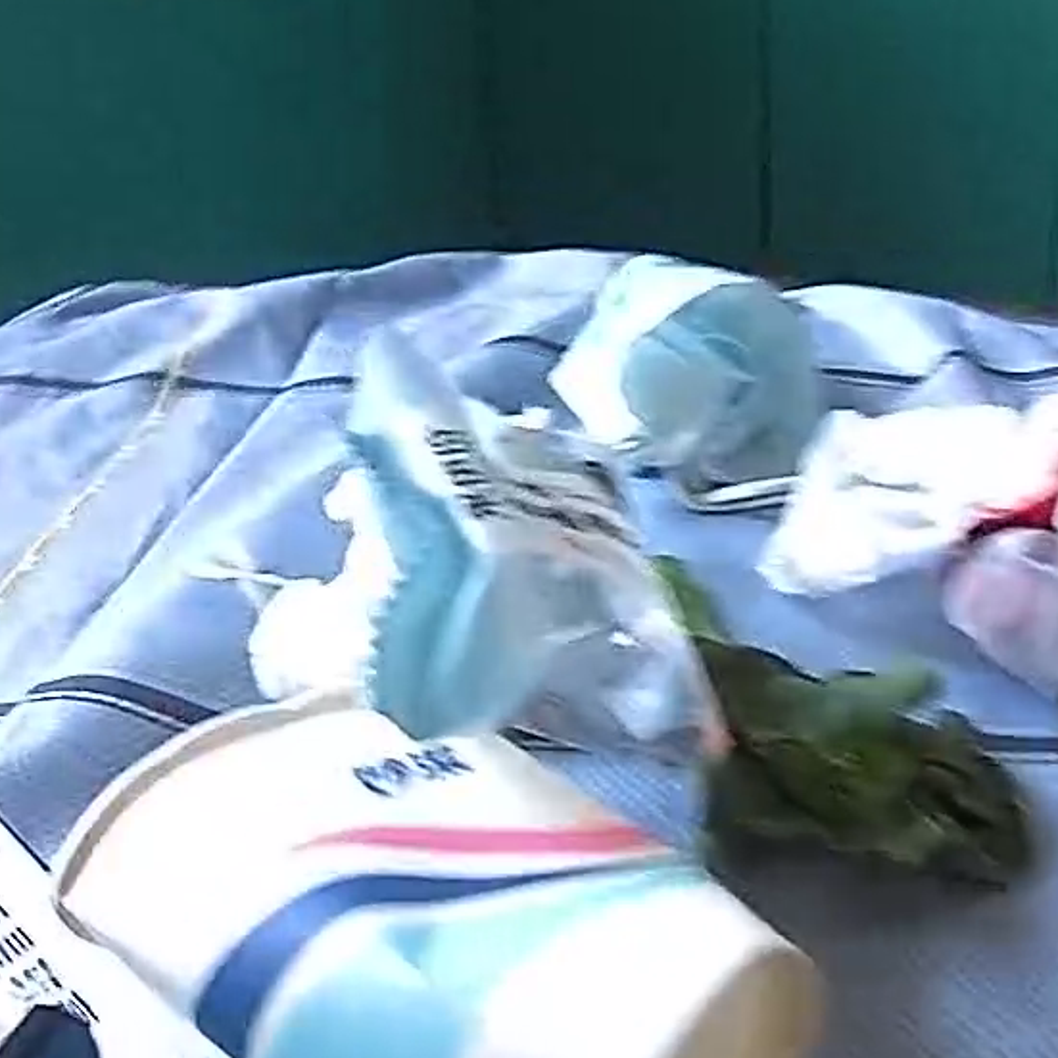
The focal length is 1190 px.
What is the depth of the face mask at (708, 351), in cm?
31.4
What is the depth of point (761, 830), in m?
0.195
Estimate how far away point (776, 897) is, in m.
0.203
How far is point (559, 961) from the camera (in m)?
0.135
